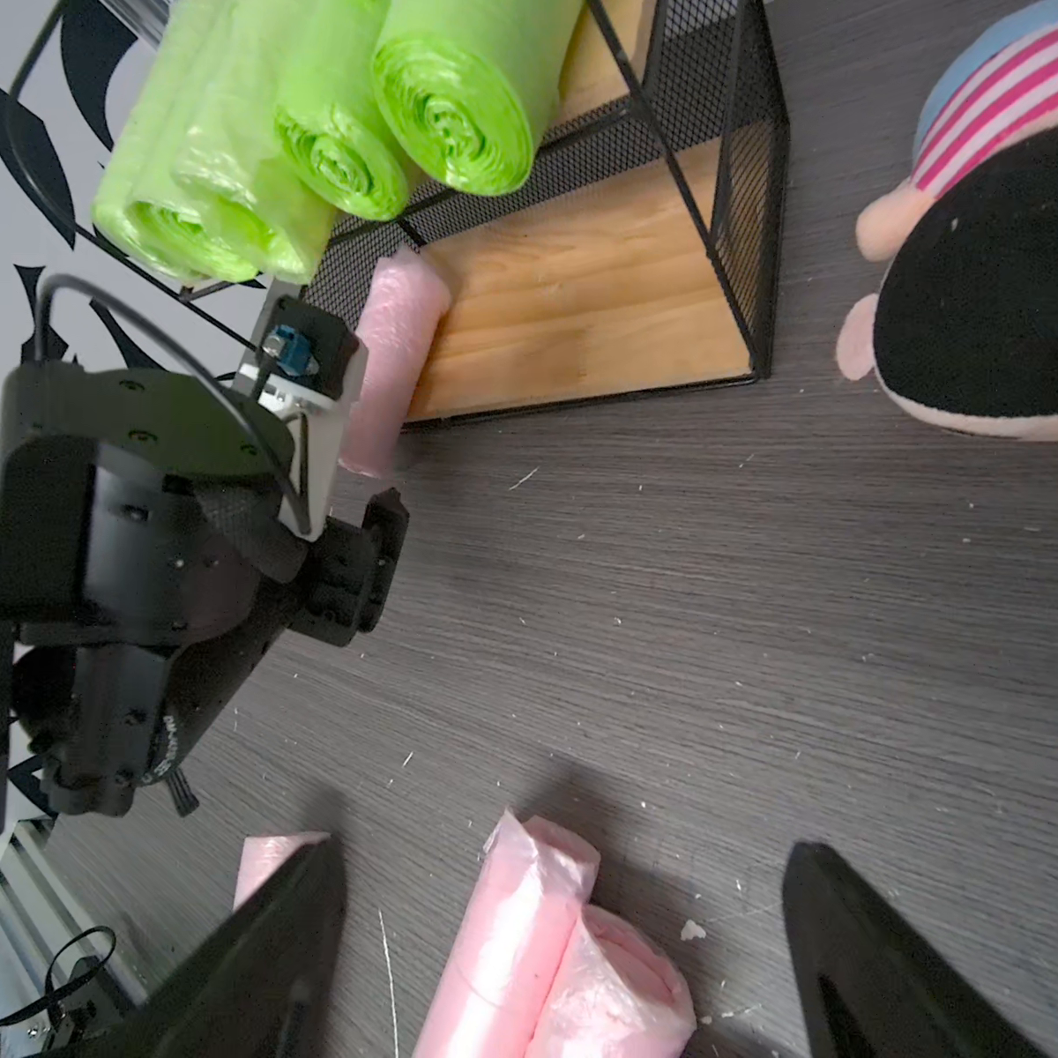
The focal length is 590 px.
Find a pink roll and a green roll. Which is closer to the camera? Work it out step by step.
Pink roll: pixel (531, 894), depth ≈ 24.3 cm
Green roll: pixel (466, 68), depth ≈ 15.9 cm
Compare the depths: 15.9 < 24.3
Closer: green roll
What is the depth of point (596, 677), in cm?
30.6
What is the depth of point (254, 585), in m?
0.193
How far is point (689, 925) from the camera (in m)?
0.248
